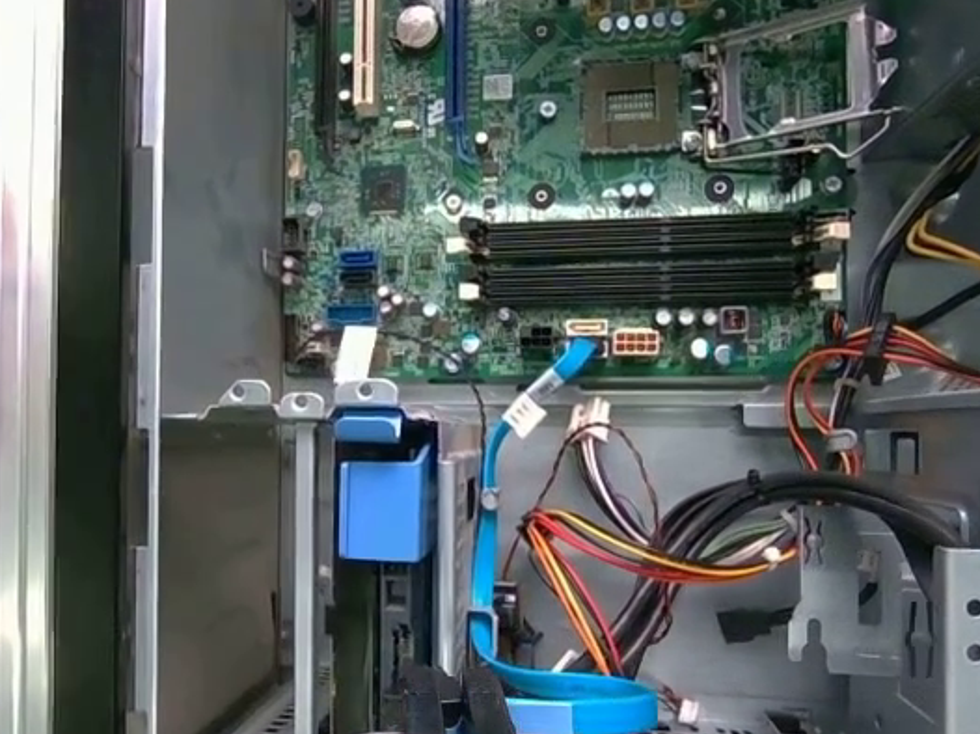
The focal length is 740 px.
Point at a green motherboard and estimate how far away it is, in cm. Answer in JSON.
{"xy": [543, 211], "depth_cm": 33.1}
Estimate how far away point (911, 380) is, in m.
0.265
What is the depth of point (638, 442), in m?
0.331
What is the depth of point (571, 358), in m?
0.280
